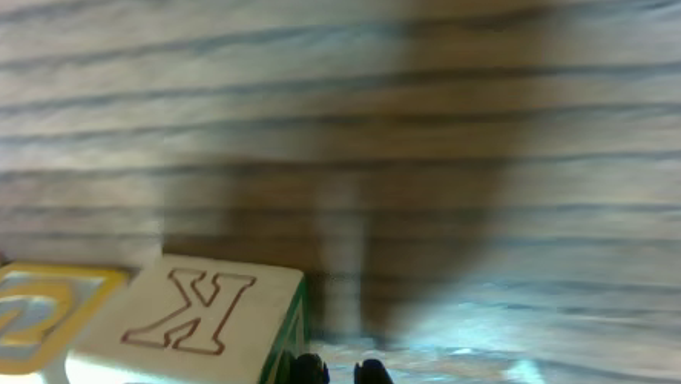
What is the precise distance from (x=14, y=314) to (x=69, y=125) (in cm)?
3.7

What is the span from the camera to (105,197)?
97 millimetres

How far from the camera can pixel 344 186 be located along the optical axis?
86 mm

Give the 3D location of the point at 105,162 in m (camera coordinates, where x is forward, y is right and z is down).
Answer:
(0.093, -0.044, -0.006)

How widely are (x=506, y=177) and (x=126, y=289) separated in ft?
0.250

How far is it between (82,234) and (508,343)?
0.289 feet

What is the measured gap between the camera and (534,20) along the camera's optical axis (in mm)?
69

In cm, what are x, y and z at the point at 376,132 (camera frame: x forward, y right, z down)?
(8.1, 0.6, -1.0)

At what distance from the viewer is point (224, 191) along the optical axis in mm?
91

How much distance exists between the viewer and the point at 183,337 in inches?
3.22

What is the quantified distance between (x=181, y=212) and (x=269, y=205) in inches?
0.70

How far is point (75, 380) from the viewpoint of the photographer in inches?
3.16

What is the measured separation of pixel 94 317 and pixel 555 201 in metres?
0.085

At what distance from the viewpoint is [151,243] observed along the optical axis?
0.329 feet

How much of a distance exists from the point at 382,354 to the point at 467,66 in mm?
60

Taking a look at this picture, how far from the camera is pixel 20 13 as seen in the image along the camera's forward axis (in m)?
0.083

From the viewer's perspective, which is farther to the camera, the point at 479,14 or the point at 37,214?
the point at 37,214

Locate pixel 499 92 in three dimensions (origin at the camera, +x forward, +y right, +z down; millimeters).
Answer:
(74, 24, -15)

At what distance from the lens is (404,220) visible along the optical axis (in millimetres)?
87

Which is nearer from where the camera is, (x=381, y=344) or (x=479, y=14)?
(x=479, y=14)
